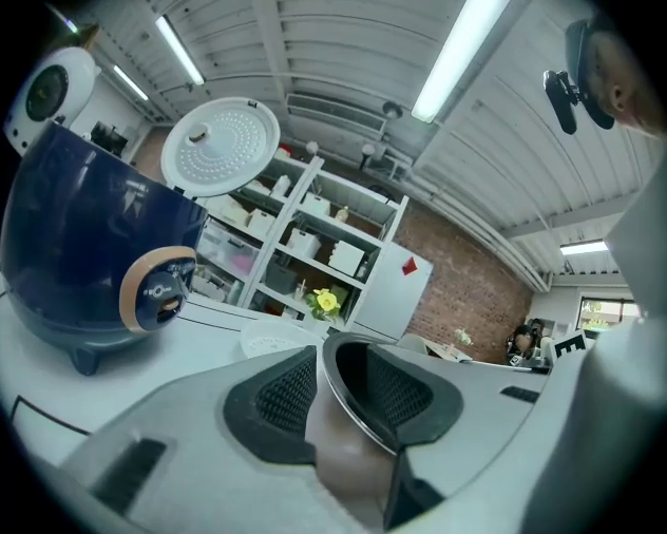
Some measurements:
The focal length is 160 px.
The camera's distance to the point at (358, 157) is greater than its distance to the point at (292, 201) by 0.46 m.
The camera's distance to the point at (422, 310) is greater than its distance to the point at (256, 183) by 0.50 m.
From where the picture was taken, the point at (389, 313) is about 1.39 m away.
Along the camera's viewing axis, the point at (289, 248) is 1.41 m out.
